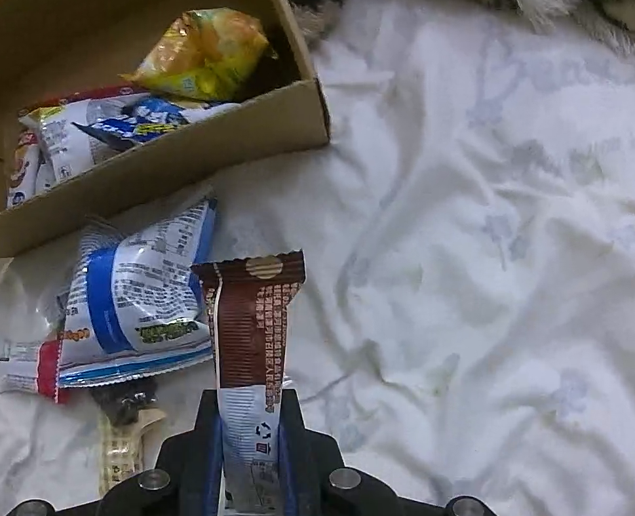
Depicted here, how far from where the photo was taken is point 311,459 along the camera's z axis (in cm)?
8.0

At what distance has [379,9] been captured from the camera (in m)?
0.27

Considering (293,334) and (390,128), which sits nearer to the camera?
(293,334)

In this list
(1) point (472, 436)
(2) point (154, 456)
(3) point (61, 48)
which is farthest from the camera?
(3) point (61, 48)

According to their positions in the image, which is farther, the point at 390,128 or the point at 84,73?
the point at 84,73

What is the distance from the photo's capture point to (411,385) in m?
0.18

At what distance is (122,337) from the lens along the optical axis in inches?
7.01

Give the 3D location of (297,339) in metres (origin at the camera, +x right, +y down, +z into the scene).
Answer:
(-0.010, 0.042, 0.204)

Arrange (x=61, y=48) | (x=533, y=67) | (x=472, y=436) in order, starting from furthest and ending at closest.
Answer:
(x=61, y=48) > (x=533, y=67) > (x=472, y=436)

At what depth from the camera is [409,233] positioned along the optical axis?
0.682 ft

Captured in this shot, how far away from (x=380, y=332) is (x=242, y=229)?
98 mm

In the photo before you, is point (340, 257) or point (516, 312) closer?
point (516, 312)

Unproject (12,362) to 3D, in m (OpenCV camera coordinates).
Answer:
(-0.210, 0.070, 0.215)

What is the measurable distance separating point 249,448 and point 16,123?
1.192 feet

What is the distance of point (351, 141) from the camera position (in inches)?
9.39

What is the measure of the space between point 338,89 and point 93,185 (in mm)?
166

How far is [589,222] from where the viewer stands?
176 mm

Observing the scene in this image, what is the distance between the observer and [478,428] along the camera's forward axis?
16.6 cm

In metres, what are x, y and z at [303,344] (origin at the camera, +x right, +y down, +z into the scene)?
(-0.007, 0.044, 0.202)

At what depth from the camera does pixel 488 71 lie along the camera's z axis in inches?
8.83

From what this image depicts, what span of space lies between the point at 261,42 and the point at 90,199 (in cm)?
13.1

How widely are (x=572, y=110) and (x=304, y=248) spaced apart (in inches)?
7.53

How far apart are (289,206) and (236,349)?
13.5 cm
